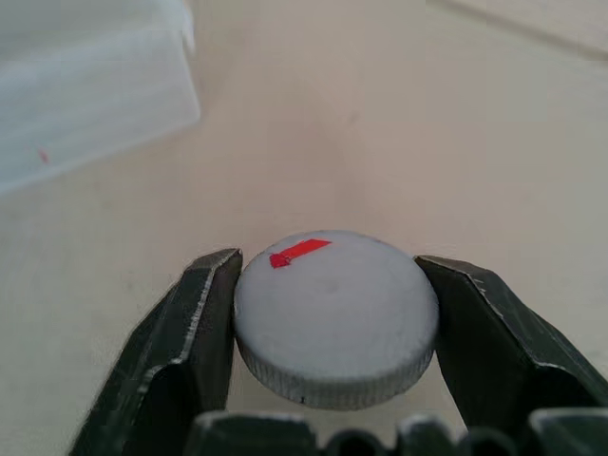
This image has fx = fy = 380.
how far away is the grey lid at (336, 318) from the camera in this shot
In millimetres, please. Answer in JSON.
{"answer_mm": 78}
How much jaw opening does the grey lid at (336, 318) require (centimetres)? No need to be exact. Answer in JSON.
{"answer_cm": 4}
